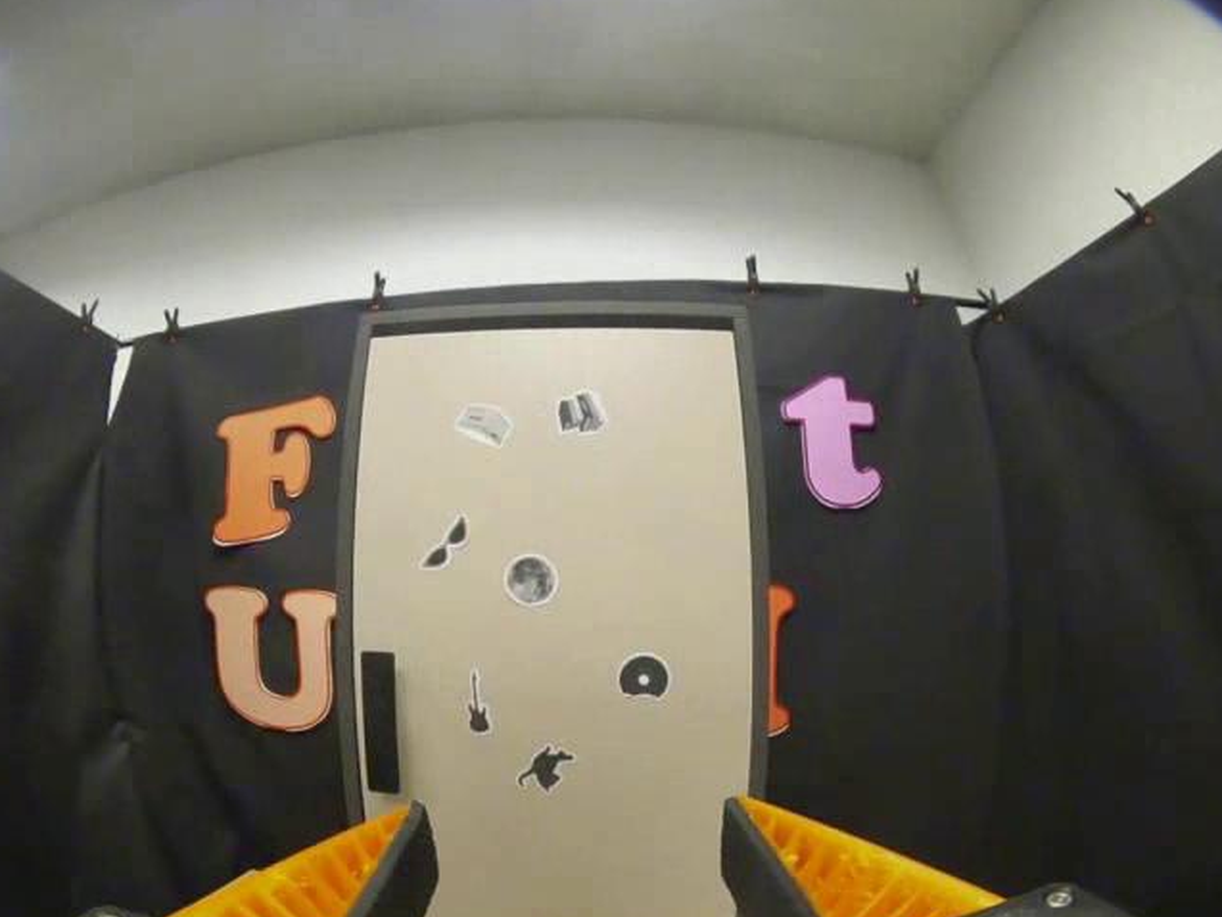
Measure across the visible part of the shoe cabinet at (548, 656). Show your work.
Real size ≈ 34.5 cm
Edge pixels: (353, 656), (766, 656)
Apparent size = 766 - 353 = 413 px
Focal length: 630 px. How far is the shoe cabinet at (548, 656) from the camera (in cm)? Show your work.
Depth = focal length * real size / apparent size = 630 * 34.5 / 413 = 52.6 cm
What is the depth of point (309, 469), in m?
1.096
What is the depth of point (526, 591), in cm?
51.6
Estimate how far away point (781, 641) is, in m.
1.075
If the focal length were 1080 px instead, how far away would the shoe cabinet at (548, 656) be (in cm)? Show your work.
Depth = focal length * real size / apparent size = 1080 * 34.5 / 413 = 90.2 cm
